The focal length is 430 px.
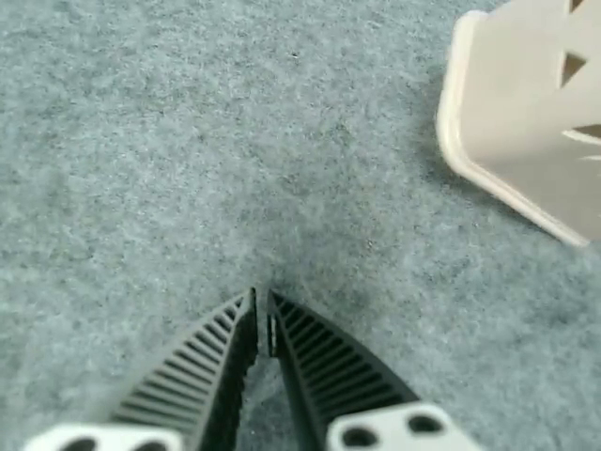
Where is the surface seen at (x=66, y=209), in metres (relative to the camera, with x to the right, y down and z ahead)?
(-0.077, -0.004, 0.148)

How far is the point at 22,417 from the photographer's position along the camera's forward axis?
0.431 ft

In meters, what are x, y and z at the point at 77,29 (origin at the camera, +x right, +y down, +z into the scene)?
(-0.080, -0.071, 0.161)

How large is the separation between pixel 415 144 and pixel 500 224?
0.154 feet

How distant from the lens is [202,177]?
15.8 centimetres

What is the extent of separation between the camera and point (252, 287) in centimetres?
14.4

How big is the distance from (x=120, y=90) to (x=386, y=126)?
0.105 m

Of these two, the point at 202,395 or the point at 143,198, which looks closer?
the point at 202,395

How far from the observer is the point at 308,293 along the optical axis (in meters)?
0.156

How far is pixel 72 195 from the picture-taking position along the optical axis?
14.9cm

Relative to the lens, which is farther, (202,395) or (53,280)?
(53,280)

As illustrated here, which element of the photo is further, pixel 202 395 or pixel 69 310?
pixel 69 310

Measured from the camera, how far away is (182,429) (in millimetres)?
84

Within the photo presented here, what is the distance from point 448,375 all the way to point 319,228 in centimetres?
7.2

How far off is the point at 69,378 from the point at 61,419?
0.49 inches

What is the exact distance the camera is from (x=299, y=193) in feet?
0.538

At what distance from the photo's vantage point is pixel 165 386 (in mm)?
96

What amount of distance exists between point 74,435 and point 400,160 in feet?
0.467

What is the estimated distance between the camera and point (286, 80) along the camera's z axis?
0.173 metres

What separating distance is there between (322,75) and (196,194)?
72 millimetres

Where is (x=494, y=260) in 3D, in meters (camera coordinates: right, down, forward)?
(0.081, 0.016, 0.171)
